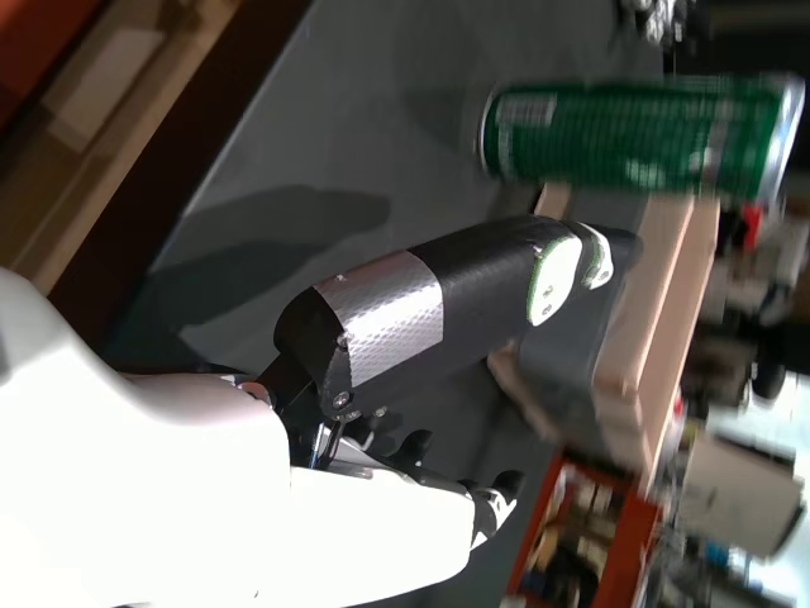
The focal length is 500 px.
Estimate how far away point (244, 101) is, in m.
0.138
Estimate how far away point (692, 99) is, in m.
0.202
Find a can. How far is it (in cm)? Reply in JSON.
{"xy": [639, 120], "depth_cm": 21.0}
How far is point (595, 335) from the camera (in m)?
0.265
